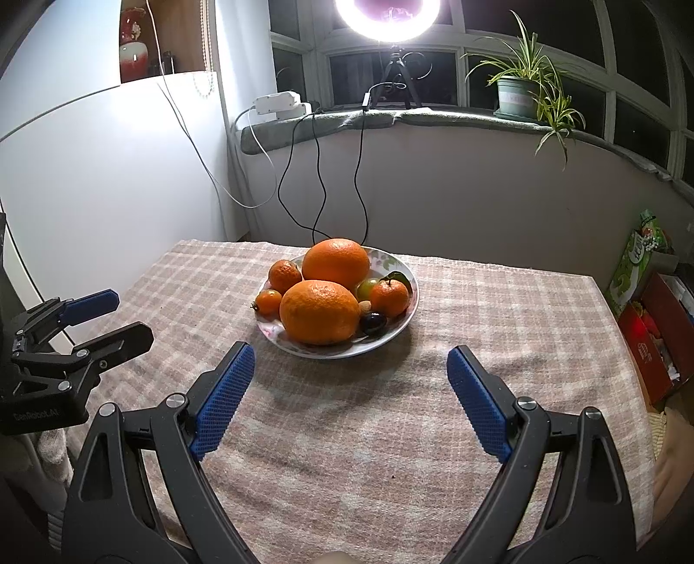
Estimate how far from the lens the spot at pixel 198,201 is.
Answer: roughly 587 mm
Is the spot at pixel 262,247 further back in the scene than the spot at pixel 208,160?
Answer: no
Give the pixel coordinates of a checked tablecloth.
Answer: 499,313
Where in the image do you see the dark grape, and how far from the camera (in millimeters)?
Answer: 374,322, 237 mm
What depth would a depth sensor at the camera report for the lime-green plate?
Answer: not in frame
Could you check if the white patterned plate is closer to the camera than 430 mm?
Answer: yes
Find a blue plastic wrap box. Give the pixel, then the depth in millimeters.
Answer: not in the image
